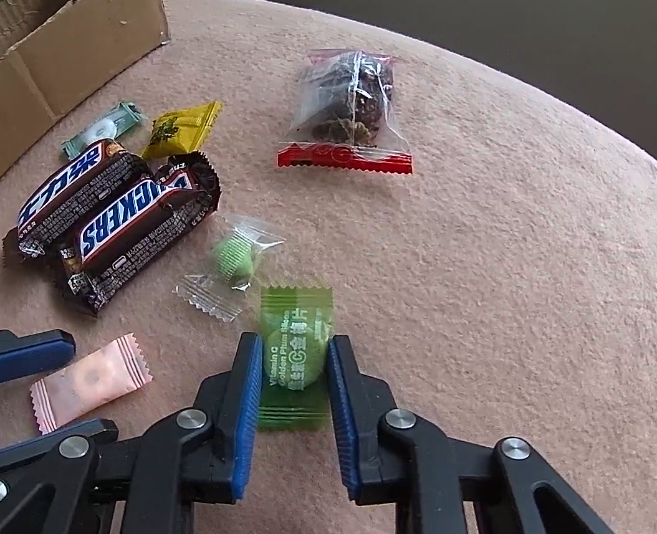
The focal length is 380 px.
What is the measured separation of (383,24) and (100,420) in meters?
0.730

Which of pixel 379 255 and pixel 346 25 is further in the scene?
pixel 346 25

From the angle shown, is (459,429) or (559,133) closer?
(459,429)

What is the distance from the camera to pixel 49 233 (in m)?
0.127

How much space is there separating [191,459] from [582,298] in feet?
0.510

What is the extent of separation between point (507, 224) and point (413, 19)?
0.594m

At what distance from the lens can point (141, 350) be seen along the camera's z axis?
0.124 metres

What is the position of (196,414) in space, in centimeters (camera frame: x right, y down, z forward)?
(-2.9, 3.3, 7.8)

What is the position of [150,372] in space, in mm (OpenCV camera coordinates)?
(-61, 38, 121)

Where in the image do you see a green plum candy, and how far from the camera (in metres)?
(295, 348), 0.118 metres

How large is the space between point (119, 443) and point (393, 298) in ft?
0.329

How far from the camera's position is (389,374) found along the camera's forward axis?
0.410 feet

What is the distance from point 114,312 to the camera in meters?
0.129

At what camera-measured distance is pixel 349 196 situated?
0.155m

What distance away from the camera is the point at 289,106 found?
0.178 meters

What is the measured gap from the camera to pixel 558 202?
6.24 inches

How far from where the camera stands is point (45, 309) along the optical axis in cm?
12.6

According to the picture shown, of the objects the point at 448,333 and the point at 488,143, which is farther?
the point at 488,143
